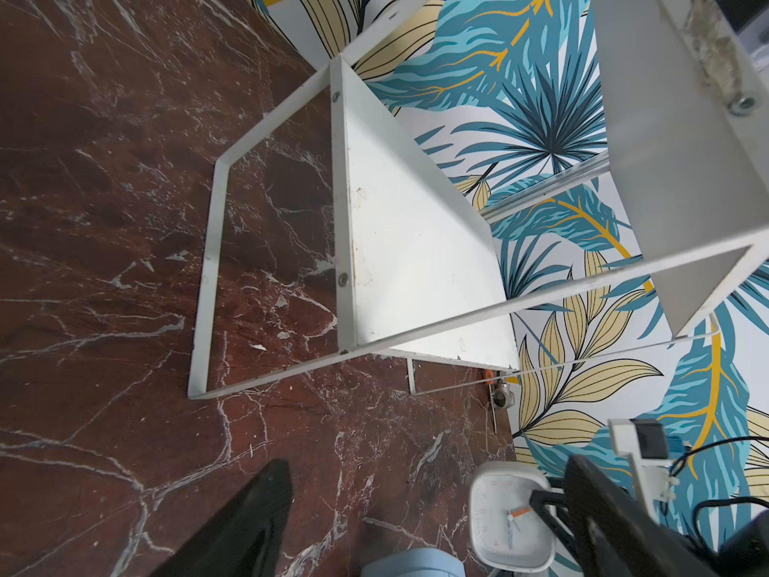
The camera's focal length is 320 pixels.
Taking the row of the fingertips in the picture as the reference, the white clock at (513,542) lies below it.
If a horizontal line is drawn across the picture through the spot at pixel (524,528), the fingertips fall above it.
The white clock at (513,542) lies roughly 36.2 centimetres from the fingertips.
